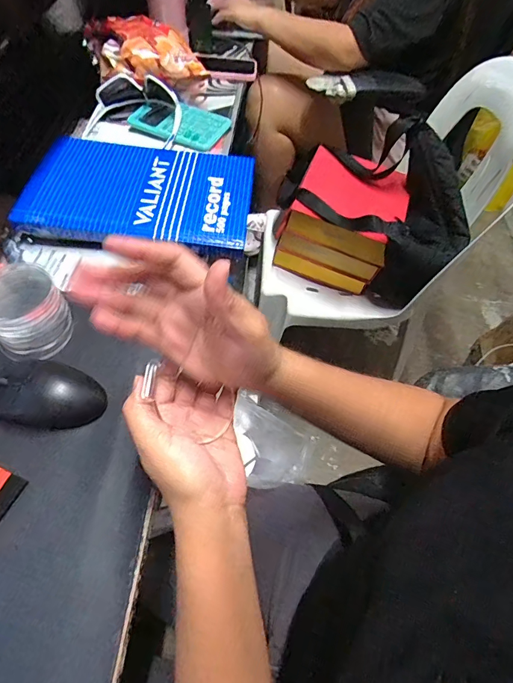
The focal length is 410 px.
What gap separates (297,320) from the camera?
848 millimetres

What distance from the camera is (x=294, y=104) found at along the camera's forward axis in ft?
3.124

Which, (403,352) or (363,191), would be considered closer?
(363,191)

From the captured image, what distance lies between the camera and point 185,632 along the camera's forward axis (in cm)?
25.4

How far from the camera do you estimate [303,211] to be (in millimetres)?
741

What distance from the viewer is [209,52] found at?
0.857 metres

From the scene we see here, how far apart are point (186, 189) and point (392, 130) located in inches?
17.37

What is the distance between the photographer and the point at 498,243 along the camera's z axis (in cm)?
155.6

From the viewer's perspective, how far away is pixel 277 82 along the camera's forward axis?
3.049ft

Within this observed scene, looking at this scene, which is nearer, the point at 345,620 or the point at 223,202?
the point at 345,620

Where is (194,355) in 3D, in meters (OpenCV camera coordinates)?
(-0.047, 0.010, 0.311)

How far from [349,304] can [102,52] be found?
2.089 ft

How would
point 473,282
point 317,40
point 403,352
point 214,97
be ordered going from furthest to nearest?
point 473,282, point 403,352, point 317,40, point 214,97

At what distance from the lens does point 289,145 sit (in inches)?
40.65

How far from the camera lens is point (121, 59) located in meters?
0.661

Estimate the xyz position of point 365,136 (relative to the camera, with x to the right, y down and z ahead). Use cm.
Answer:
(28.3, -53.4, 105.2)

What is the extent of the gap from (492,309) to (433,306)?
240 mm

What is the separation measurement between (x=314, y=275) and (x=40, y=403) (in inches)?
24.96

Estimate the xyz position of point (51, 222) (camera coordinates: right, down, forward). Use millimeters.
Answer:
(-252, -147, 501)

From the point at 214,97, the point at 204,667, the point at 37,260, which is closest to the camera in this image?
the point at 204,667

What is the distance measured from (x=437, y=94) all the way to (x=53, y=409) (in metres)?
1.059

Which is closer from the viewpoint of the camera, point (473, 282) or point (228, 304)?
point (228, 304)
